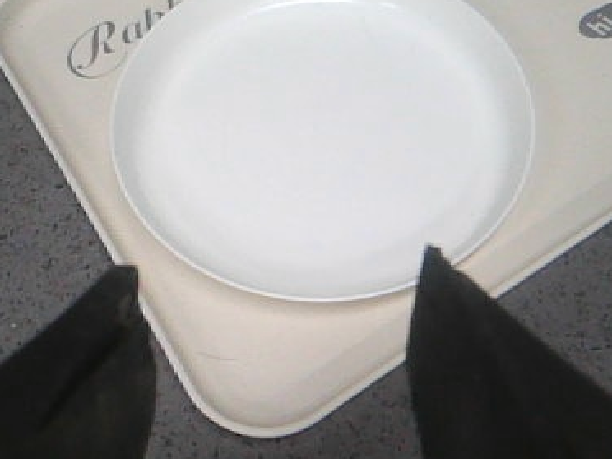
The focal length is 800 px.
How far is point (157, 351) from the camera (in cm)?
31.1
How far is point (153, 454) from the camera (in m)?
0.290
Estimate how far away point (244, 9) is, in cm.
40.3
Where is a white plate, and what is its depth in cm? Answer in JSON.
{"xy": [321, 120], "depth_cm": 36.9}
